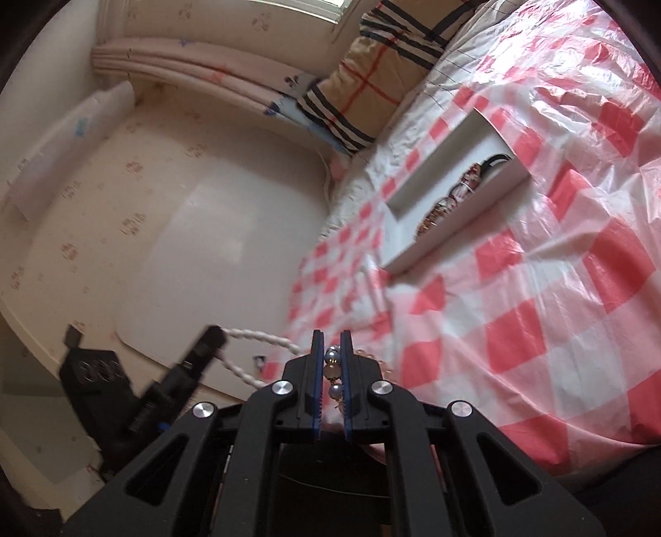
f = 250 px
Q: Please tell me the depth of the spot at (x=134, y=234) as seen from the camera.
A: 80.1 cm
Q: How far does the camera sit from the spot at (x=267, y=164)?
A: 120.3 cm
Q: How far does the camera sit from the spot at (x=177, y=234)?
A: 88.7 cm
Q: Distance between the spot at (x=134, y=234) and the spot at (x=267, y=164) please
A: 74.5 cm
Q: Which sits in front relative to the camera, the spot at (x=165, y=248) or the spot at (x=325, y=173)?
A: the spot at (x=165, y=248)
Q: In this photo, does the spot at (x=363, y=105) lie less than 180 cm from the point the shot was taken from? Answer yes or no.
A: yes
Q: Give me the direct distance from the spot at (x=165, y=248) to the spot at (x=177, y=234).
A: 7.9 cm
